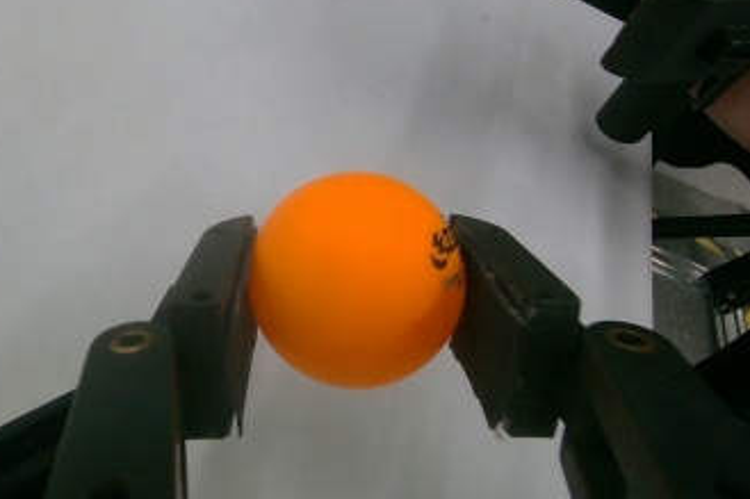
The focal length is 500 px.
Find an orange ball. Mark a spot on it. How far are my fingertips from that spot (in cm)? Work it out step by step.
Where the fingertips would meet: at (345, 258), depth ≈ 11.4 cm
Orange ball: at (359, 265), depth ≈ 6.9 cm
Ahead = object depth - fingertip depth = 6.9 - 11.4 = -4.5 cm
Right of the fingertips ≈ -0.2 cm
Down from the fingertips ≈ -0.2 cm
Total distance = √(ahead² + right² + down²) = √((-4.5)² + (-0.2)² + (-0.2)²) = 4.5 cm
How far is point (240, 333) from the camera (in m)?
0.082
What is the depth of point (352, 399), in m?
0.153
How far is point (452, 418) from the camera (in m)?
0.159
